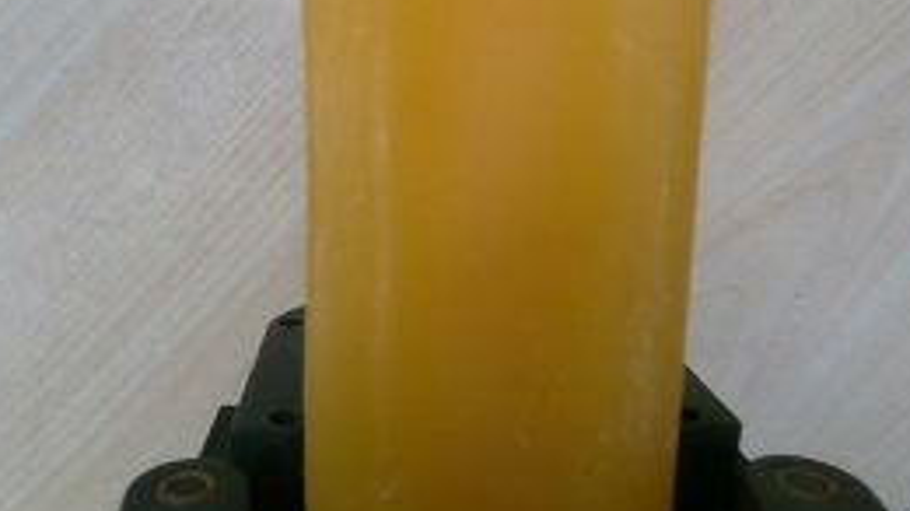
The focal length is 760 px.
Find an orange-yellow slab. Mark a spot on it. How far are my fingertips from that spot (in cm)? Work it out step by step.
Where the fingertips would meet: at (453, 358), depth ~ 11.4 cm
Orange-yellow slab: at (509, 1), depth ~ 5.7 cm
Ahead = object depth - fingertip depth = 5.7 - 11.4 = -5.7 cm
Right of the fingertips ~ 0.0 cm
Down from the fingertips ~ -3.1 cm
Total distance = sqrt(ahead**2 + right**2 + down**2) = sqrt((-5.7)**2 + 0.0**2 + (-3.1)**2) = 6.5 cm
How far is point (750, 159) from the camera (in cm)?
15.9
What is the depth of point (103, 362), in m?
0.159
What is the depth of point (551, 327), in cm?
6.3
